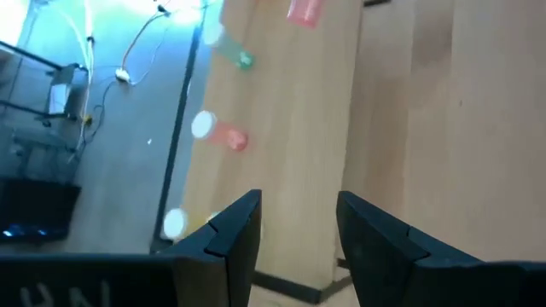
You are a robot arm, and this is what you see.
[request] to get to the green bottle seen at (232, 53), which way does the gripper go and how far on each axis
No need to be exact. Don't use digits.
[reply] Left by sixty-one millimetres; up by fifty-eight millimetres; forward by two hundred forty-five millimetres.
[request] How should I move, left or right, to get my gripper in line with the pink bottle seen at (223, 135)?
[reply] Left.
